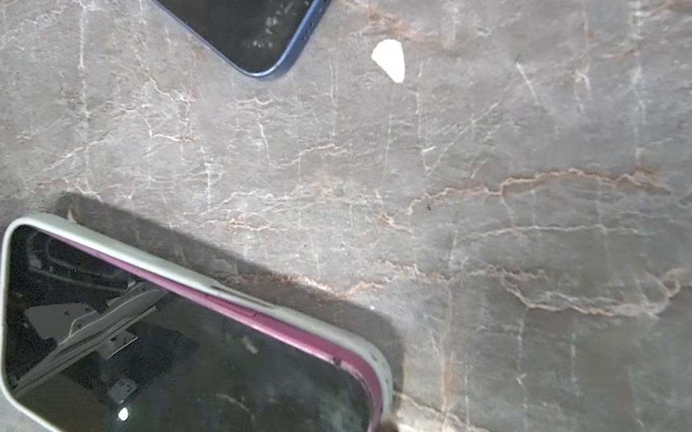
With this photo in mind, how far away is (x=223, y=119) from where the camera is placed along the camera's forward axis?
0.503 feet

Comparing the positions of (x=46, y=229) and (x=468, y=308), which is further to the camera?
(x=46, y=229)

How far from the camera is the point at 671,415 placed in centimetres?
11.7

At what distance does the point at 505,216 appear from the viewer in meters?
0.127

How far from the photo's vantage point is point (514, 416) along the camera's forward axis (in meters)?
0.130

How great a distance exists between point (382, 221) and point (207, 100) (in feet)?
0.237

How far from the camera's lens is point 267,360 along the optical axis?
5.39 inches

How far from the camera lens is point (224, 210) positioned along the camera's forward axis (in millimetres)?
156

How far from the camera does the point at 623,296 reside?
0.119 meters

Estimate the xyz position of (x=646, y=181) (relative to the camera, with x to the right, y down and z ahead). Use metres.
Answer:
(0.076, -0.008, 0.115)

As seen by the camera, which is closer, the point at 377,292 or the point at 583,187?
the point at 583,187

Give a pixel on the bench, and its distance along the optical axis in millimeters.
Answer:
(660, 159), 114 millimeters

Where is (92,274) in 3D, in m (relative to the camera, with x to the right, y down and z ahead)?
(-0.088, 0.019, 0.159)

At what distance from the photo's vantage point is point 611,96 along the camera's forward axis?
0.116 m

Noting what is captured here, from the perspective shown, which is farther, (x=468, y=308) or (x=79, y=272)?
(x=79, y=272)

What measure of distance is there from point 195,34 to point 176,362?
0.329ft
